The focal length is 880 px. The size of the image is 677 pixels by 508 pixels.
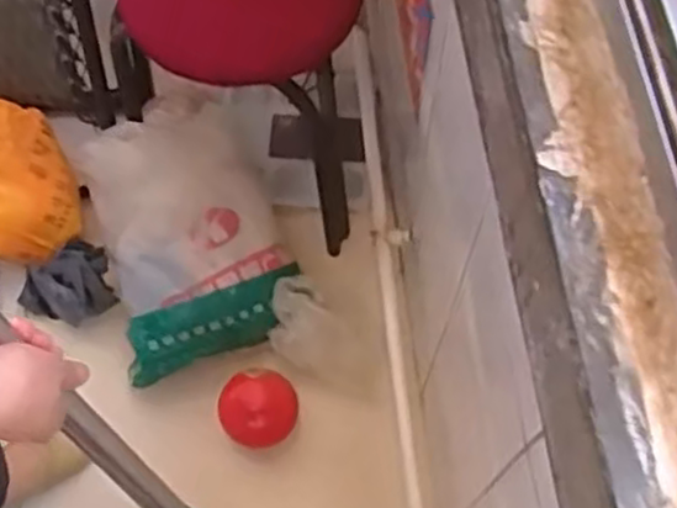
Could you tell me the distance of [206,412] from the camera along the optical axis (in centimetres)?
128.2

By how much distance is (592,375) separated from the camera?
0.905 feet

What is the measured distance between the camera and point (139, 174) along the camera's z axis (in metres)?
1.229

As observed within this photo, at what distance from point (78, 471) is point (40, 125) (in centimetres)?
51.9

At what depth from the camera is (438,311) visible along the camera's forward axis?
1.267 m

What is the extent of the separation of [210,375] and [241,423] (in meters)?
0.118

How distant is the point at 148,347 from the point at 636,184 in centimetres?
100.8

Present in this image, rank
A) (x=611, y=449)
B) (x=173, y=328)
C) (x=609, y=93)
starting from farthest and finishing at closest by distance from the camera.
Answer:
(x=173, y=328), (x=609, y=93), (x=611, y=449)

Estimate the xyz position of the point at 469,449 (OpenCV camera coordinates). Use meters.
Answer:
(0.179, 0.268, 1.206)

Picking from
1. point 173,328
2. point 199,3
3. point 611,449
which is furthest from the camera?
point 173,328

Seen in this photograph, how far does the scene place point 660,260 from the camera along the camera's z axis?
279 millimetres

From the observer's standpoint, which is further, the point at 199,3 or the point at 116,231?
the point at 116,231

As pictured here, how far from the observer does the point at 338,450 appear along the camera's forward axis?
1268 millimetres

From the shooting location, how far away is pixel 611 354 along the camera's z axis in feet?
0.916

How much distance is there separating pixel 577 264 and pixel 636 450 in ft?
0.202

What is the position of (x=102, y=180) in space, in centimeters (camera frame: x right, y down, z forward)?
(-33.6, -10.5, 124.2)

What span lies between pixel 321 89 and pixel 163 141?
28.0 centimetres

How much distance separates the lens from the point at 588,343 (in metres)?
0.279

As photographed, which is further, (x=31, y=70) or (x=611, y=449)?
(x=31, y=70)

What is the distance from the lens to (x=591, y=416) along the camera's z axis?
0.271 metres

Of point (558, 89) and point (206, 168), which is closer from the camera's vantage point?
point (558, 89)

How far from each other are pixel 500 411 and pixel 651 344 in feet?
3.097

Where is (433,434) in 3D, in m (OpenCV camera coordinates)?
(0.133, 0.254, 1.236)
